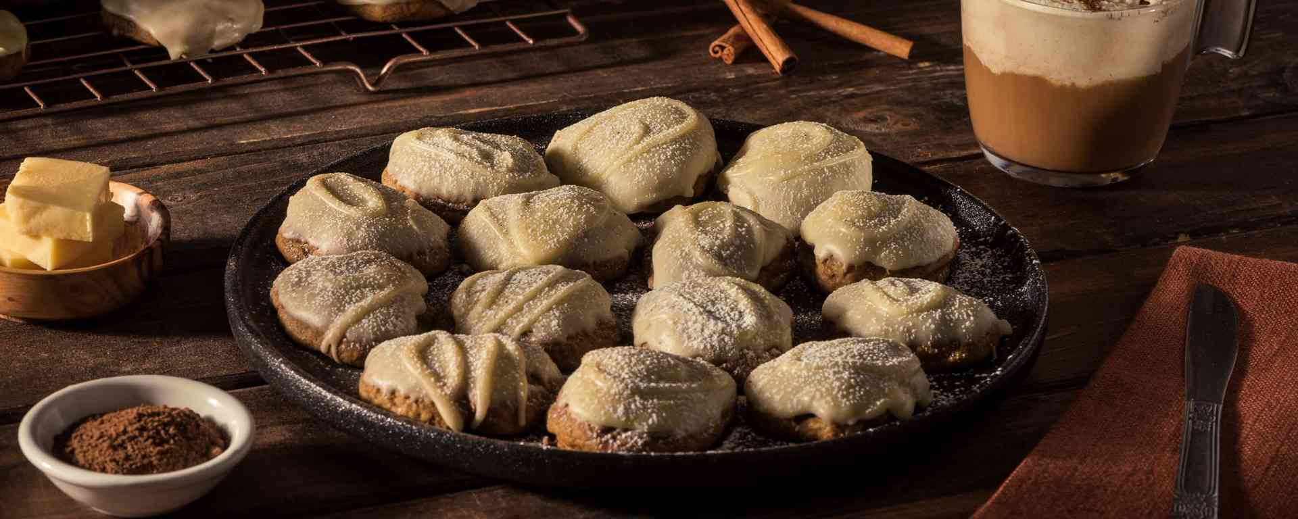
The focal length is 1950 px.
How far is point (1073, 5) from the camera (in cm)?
83.3
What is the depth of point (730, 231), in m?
0.76
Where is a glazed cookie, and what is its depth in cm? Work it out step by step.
Location: (461, 380)
Endpoints: (362, 373), (557, 388)
Size in pixels = sqrt((557 - 362)^2 + (388 - 373)^2) = 196 px
True size ≈ 6.7 cm
Distance = focal length * true size / size in pixels = 1950 * 6.7 / 196 = 66.7 cm
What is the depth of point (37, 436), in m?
0.64
